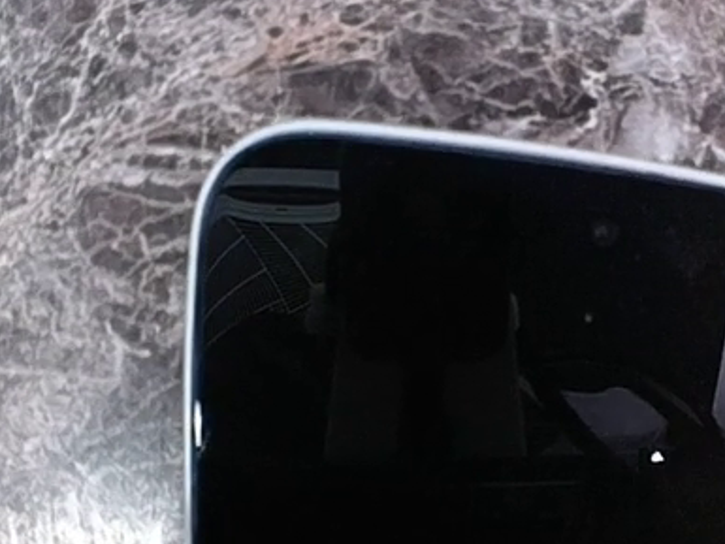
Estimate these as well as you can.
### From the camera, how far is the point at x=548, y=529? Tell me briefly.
Estimated at 8.1 cm.

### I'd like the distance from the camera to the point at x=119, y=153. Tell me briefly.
9.6 cm or so.

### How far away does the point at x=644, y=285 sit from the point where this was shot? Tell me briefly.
7.9 cm from the camera.

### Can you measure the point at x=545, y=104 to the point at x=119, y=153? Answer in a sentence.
I'd say 6.5 cm.

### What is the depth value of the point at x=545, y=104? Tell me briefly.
Approximately 9.0 cm.

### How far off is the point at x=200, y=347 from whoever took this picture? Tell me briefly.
Depth: 8.7 cm.

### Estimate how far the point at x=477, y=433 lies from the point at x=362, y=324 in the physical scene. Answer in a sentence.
My estimate is 2.1 cm.

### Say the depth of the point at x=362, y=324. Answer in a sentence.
It's about 8.3 cm away.

